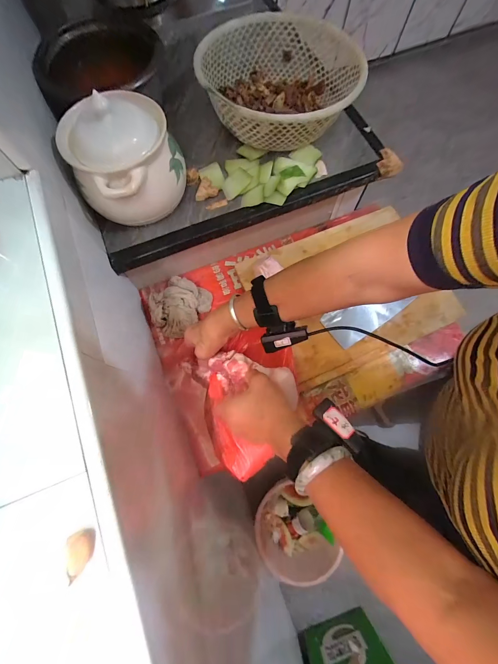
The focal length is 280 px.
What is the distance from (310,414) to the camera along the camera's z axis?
1.688 feet

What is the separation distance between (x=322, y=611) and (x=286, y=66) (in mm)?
1587

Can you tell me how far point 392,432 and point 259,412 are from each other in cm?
100.1

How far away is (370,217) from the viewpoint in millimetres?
636

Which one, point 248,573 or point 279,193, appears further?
point 248,573

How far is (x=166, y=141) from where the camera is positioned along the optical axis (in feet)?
1.399

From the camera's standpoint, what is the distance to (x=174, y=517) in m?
0.330

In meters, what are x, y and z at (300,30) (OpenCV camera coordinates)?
(0.102, -0.600, 0.550)

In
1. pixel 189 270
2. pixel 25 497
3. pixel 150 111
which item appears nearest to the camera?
pixel 25 497

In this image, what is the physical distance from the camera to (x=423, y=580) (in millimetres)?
204

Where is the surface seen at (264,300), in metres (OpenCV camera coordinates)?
(0.021, -0.043, 0.377)

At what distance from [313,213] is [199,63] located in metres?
0.350

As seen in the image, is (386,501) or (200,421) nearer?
(386,501)

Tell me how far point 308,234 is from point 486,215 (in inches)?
17.43

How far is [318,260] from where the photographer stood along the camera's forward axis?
322 millimetres

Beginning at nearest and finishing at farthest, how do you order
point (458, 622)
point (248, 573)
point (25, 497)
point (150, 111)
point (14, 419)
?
point (458, 622), point (25, 497), point (14, 419), point (150, 111), point (248, 573)

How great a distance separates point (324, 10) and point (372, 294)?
7.730 ft

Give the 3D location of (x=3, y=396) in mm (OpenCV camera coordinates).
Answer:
(-225, 60, 254)

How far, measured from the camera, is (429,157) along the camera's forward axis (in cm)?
162.2

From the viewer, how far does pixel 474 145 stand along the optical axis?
1.684 m

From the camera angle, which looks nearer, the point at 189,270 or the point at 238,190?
the point at 238,190

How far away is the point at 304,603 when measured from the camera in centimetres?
96.3

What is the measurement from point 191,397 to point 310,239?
421mm
